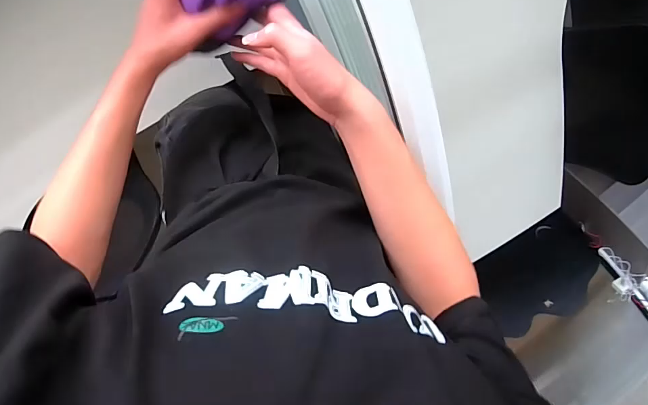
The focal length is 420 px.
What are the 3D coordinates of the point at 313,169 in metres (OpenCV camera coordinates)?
(-0.012, -0.035, 0.450)

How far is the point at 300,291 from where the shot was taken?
27.2cm

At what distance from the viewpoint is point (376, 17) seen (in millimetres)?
346

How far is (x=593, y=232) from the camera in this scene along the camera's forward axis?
2068 mm

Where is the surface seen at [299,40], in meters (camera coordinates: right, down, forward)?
(-0.016, -0.131, 0.321)

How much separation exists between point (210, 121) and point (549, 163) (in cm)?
105.8

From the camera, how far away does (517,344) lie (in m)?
2.03

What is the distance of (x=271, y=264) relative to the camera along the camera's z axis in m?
0.29

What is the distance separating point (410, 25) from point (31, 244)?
0.39 metres

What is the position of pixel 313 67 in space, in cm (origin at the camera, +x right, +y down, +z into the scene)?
(-0.6, -11.0, 32.8)

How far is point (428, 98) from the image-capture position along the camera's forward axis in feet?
1.33

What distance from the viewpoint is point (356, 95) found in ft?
1.16

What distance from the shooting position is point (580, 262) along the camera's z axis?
6.743 feet

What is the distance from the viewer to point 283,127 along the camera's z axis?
0.47 m
